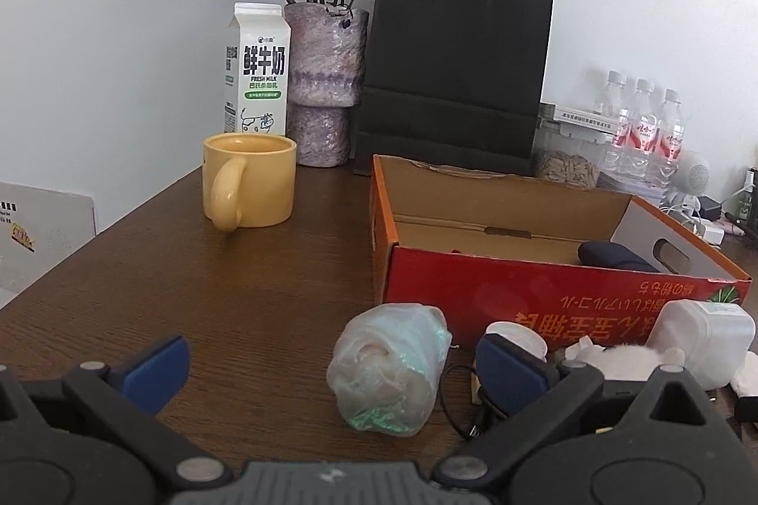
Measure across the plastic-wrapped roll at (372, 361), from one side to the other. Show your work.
True span ≈ 5.3 cm
Edge pixels: (333, 351), (440, 380)
Apparent span = √((440 - 333)² + (380 - 351)²) = 111 px
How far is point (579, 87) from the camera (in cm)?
65.9
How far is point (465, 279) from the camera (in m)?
0.262
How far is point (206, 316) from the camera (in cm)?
29.7
